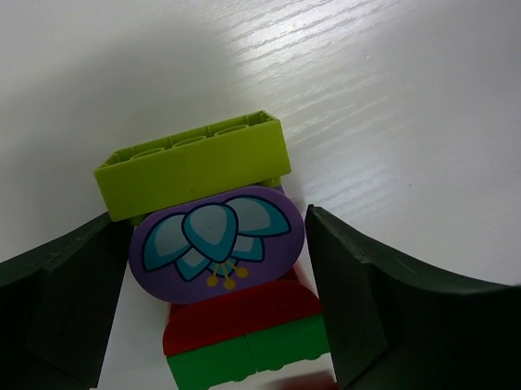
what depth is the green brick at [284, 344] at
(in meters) 0.135
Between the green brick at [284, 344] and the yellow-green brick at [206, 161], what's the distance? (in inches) 3.0
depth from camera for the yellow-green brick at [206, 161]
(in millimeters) 116
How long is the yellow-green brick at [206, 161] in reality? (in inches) 2.4
